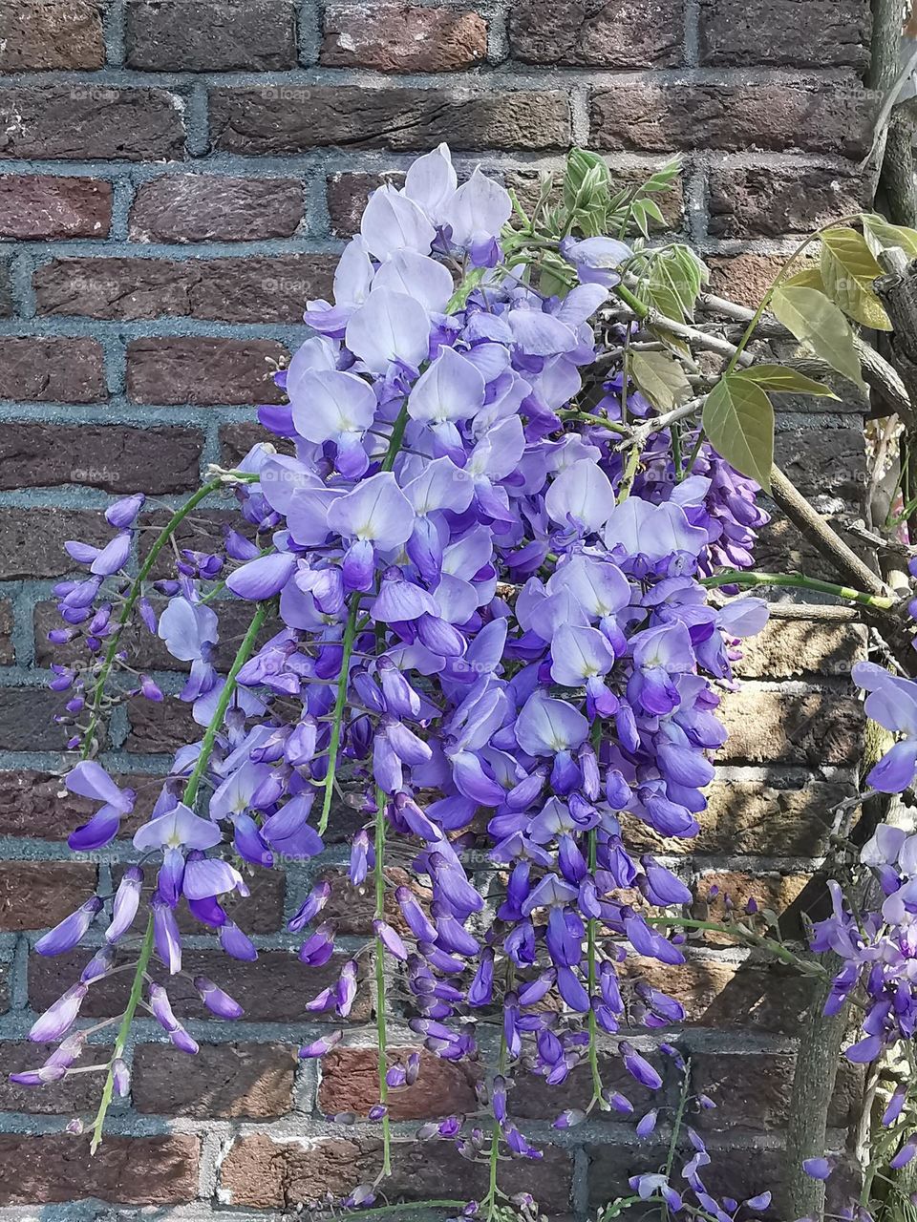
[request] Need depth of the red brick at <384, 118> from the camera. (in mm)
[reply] roughly 834 mm
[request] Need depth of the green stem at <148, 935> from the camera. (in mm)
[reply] roughly 563 mm
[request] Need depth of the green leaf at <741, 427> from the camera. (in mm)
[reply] roughly 584 mm
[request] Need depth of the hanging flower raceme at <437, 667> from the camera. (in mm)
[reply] roughly 552 mm
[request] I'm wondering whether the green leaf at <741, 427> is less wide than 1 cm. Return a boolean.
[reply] false
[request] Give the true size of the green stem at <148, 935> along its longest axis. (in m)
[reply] roughly 0.243 m
